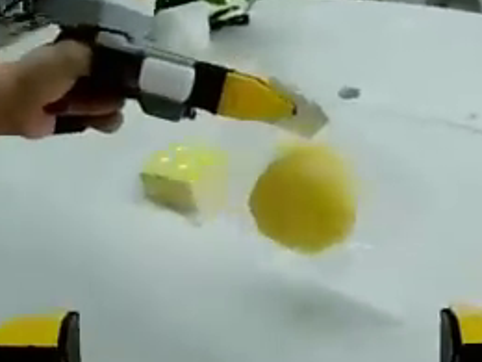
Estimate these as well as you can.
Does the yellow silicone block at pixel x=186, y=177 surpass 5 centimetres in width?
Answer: yes
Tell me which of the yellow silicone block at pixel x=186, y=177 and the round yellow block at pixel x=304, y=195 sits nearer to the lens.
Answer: Going with the round yellow block.
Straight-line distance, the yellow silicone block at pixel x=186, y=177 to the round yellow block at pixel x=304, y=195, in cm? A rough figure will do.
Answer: Best guess: 21 centimetres.
